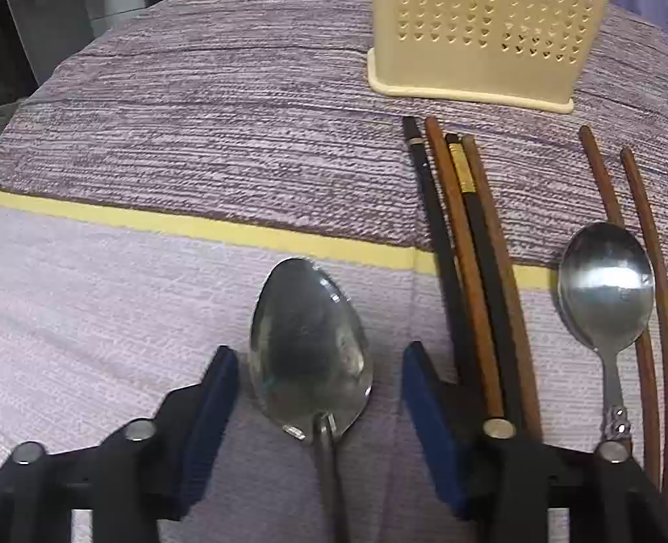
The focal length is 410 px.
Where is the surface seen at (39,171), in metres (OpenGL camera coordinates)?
(-0.179, 0.059, -0.192)

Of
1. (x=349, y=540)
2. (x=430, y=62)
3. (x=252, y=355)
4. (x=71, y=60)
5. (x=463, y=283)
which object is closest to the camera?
(x=349, y=540)

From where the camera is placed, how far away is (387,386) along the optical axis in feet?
0.412

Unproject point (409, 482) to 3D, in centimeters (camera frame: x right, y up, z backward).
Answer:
(2.3, -6.3, -10.8)

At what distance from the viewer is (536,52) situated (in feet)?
0.593

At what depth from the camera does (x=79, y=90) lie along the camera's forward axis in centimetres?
23.8

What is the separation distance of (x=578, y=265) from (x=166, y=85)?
0.842 ft

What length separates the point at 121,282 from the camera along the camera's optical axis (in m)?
0.148

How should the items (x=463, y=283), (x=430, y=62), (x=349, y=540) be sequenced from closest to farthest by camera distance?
(x=349, y=540)
(x=463, y=283)
(x=430, y=62)

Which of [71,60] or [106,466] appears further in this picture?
[71,60]

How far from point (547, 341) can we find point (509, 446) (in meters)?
0.074

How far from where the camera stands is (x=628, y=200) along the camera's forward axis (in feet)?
0.556

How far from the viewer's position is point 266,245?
157 millimetres

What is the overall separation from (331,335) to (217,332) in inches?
1.76

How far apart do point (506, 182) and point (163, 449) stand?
173 millimetres

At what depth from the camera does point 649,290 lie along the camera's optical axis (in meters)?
0.122

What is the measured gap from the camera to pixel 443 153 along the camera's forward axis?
0.582 feet

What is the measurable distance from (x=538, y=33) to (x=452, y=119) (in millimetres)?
73

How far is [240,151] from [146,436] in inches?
5.96

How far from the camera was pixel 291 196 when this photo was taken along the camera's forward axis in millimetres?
172

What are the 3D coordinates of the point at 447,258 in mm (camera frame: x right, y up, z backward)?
(42, 4, -147)

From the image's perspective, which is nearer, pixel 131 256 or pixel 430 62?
pixel 131 256
